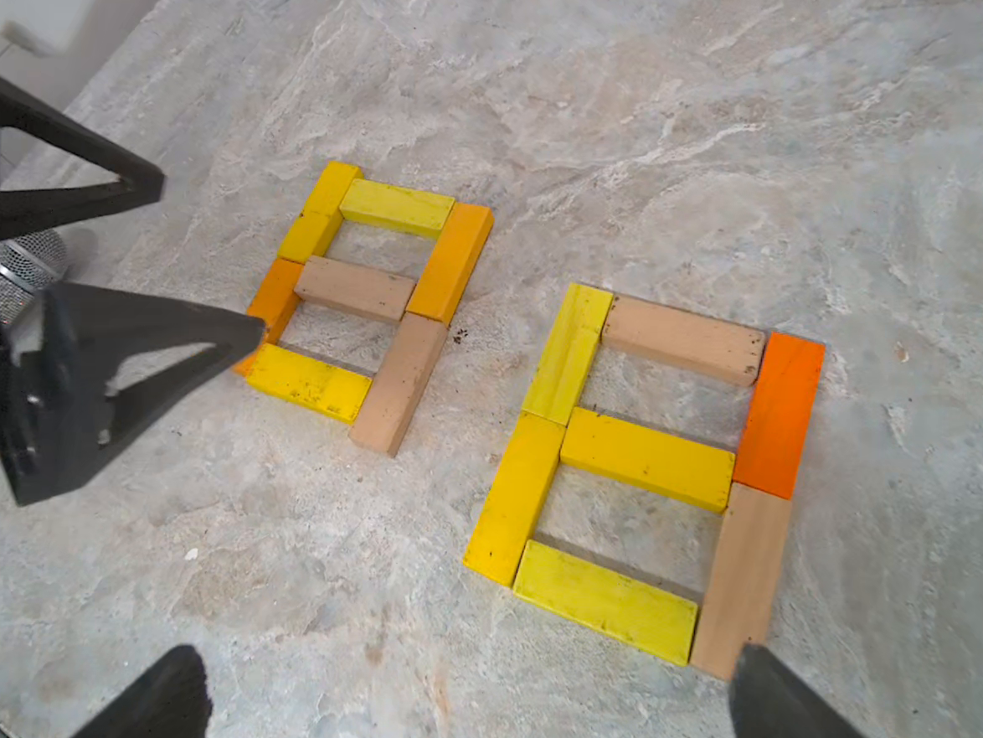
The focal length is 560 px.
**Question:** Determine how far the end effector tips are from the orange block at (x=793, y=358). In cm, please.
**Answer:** 30.6 cm

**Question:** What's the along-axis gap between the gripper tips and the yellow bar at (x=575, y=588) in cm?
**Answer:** 15.4 cm

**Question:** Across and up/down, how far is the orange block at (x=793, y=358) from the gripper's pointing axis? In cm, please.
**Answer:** 19.2 cm to the right, 6.2 cm down

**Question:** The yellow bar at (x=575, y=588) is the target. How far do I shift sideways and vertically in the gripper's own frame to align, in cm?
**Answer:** 6.0 cm to the right, 15.3 cm down

